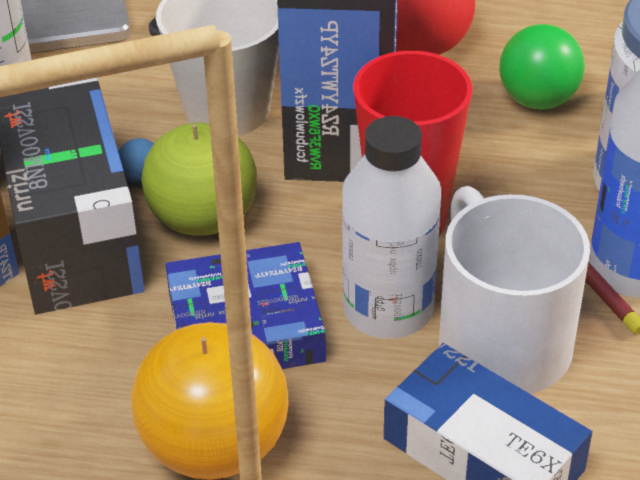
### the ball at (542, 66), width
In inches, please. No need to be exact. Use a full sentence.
Side to side, the width of the ball at (542, 66) is about 2 inches.

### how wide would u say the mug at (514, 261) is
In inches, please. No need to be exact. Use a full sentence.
Side to side, the width of the mug at (514, 261) is about 3 inches.

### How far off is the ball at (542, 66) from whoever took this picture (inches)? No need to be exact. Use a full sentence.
Relative to the camera, the ball at (542, 66) sits at a depth of 37 inches.

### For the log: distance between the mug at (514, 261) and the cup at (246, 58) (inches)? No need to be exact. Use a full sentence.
The mug at (514, 261) and the cup at (246, 58) are 9 inches apart.

